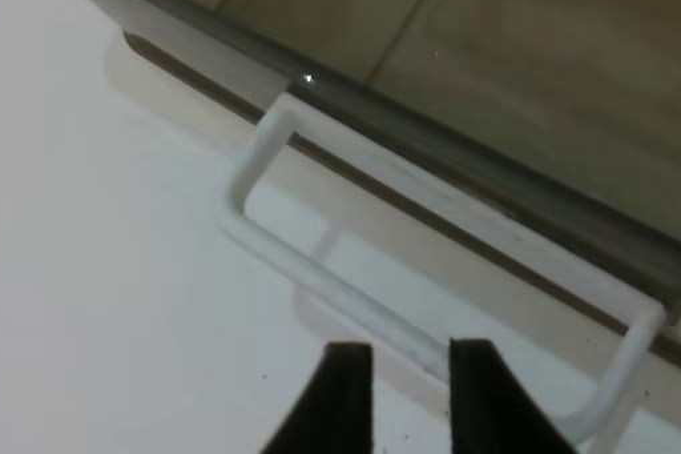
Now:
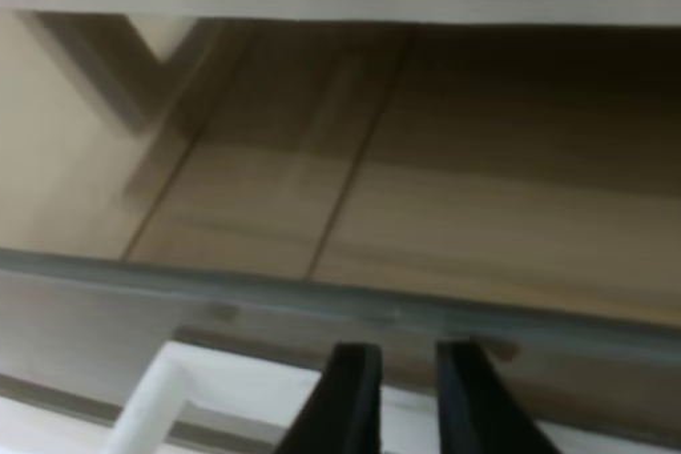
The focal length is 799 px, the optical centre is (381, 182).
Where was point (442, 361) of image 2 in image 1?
on the gripper
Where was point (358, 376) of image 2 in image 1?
on the gripper
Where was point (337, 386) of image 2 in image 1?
on the gripper
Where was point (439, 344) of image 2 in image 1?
on the gripper
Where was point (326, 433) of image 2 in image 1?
on the gripper
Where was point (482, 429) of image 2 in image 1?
on the gripper
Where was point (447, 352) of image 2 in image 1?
on the gripper
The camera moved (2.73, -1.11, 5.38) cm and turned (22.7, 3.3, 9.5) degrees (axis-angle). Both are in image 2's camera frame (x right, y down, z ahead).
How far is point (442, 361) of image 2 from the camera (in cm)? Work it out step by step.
In image 1: it moves with the camera, so can't triangulate
Depth by eye ≈ 11.0 cm
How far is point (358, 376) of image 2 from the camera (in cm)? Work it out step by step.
In image 1: it moves with the camera, so can't triangulate
Depth by eye ≈ 10.3 cm
